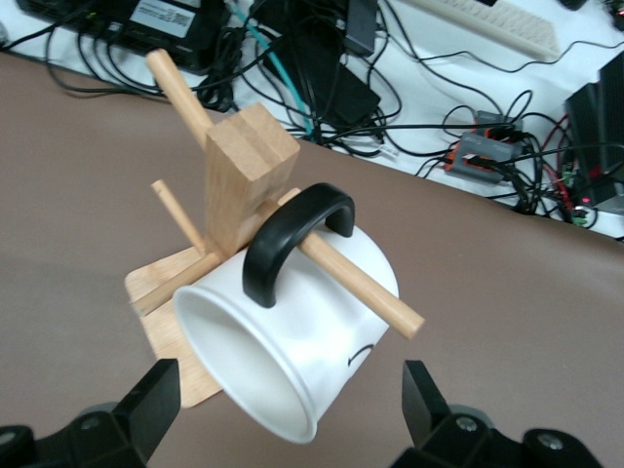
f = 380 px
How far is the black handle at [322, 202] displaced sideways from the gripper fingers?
1.3 centimetres right
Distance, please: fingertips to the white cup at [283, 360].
2.1 centimetres
